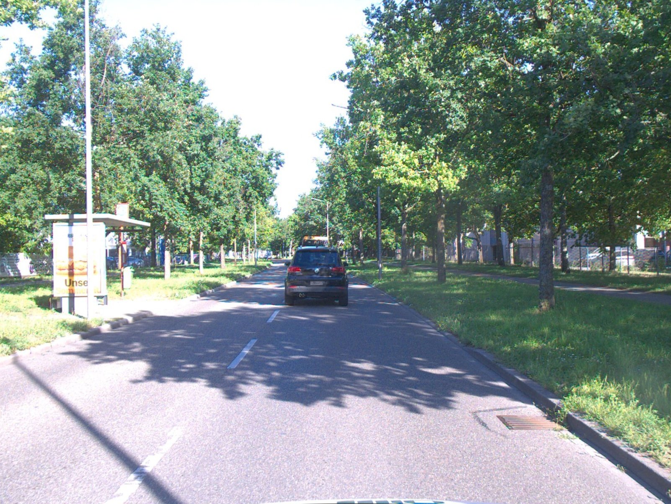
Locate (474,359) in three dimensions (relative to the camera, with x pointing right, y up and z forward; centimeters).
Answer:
(206, -152, 1001)

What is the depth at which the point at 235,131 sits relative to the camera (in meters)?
56.1

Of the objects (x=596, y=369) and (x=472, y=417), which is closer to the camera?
(x=472, y=417)

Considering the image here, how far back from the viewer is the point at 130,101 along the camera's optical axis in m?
23.3

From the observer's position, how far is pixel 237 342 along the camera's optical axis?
1180cm

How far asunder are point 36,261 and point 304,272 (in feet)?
127

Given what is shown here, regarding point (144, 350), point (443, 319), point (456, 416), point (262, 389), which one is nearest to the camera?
point (456, 416)

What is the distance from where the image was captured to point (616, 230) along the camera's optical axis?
126 ft

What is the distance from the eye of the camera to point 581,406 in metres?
6.31

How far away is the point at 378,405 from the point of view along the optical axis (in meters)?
6.87

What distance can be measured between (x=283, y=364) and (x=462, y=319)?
18.4 feet

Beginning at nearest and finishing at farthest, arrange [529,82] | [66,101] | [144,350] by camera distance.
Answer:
1. [144,350]
2. [529,82]
3. [66,101]

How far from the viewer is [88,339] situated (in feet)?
44.6

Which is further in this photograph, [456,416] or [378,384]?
[378,384]

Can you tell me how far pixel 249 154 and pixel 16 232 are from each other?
21.8 m

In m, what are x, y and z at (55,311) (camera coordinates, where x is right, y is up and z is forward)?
(-7.40, -1.50, 18.13)

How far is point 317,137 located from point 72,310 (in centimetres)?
2463

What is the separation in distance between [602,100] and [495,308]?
5.50 m

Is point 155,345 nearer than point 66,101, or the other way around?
point 155,345

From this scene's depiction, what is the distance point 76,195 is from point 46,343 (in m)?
11.5

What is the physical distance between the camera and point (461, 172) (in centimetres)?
2576

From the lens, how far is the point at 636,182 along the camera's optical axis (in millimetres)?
30447

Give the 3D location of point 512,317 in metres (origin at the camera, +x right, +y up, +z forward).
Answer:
(3.53, -1.25, 13.44)
